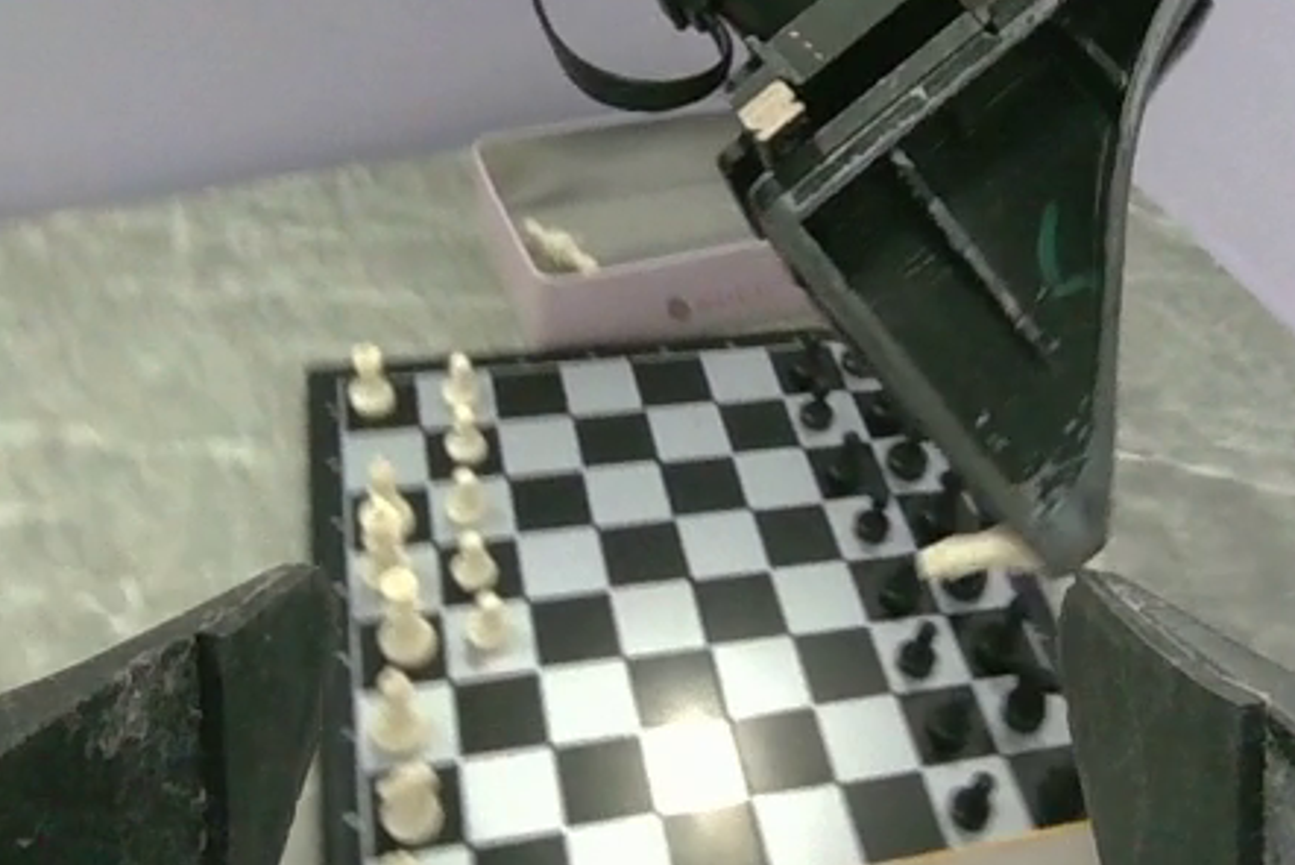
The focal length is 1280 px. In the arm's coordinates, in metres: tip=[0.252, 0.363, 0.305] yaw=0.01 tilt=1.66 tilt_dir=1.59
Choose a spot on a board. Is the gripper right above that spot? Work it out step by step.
Board: at (687, 749)
Where the gripper would land: below the picture
Error right in the picture ≈ 0.020 m
Error up in the picture ≈ 0.149 m
Picture right, in the arm's axes = (cos(yaw), sin(yaw)) = (cos(0.01), sin(0.01)) = (1.000, 0.010)
Picture up, in the arm's axes = (-sin(yaw), cos(yaw)) = (-0.010, 1.000)
Move = error right × picture right + error up × picture up = 0.020 × (1.000, 0.010) + 0.149 × (-0.010, 1.000) = (0.019, 0.149) m
Target = tip + move = (0.252, 0.363) + (0.019, 0.149) = (0.271, 0.512) m
Length of the move = √(0.019² + 0.149²) = 0.150 m
Lined up (within 0.02 m)? 0.150 ≥ 0.02, so no
